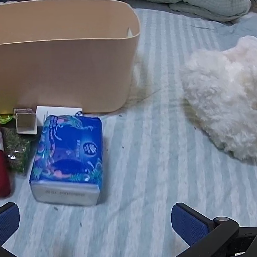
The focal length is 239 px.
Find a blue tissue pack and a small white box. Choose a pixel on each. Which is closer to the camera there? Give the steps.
Blue tissue pack: pixel (68, 159), depth ≈ 23.8 cm
Small white box: pixel (27, 122), depth ≈ 26.5 cm
Depths: 23.8 < 26.5
Closer to the camera: blue tissue pack
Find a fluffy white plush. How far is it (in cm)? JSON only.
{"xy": [240, 98], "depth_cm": 25.0}
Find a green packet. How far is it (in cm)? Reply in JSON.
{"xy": [17, 154], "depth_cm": 26.4}
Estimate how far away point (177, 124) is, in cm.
32.1
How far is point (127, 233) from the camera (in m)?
0.23
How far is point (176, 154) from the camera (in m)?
0.29
